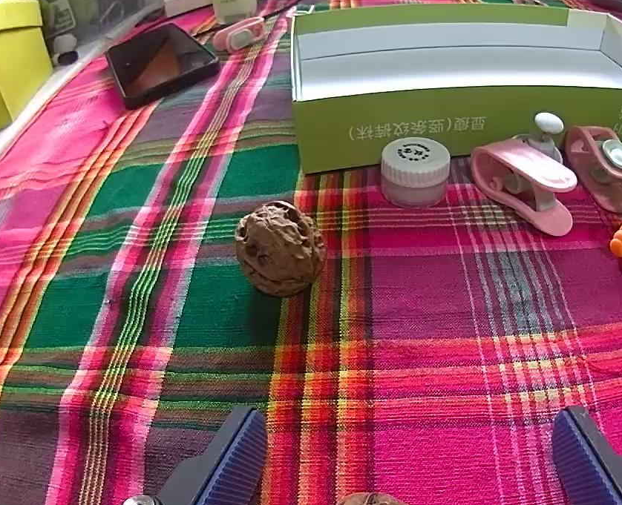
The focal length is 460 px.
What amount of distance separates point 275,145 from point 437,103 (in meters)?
0.083

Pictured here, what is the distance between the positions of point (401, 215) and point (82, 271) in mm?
139

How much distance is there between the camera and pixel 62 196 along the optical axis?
23.4 cm

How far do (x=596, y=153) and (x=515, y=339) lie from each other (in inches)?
3.74

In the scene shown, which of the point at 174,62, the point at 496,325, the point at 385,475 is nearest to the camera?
the point at 385,475

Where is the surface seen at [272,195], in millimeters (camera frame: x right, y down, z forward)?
(-17, -25, 197)

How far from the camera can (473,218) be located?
168 millimetres

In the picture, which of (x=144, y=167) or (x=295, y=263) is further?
(x=144, y=167)

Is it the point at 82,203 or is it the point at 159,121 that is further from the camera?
the point at 159,121

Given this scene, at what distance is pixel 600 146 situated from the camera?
0.164 meters

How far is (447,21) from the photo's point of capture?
10.94 inches

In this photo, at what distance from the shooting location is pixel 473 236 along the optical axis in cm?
16.1

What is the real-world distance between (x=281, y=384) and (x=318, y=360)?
1.3 cm

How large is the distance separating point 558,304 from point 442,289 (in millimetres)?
40

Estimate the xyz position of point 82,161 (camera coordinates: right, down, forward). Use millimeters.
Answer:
(-144, -58, 257)

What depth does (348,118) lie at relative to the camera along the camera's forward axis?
18.2 cm

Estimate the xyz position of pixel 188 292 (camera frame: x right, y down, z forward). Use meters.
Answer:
(-0.045, 0.014, 0.163)

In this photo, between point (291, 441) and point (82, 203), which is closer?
point (291, 441)

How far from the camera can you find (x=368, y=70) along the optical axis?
27.2 cm

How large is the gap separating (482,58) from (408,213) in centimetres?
16.9

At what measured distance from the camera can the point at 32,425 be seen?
0.133 m

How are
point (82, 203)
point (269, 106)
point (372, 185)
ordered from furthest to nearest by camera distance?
point (269, 106) > point (82, 203) > point (372, 185)

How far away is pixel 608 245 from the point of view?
5.76 inches
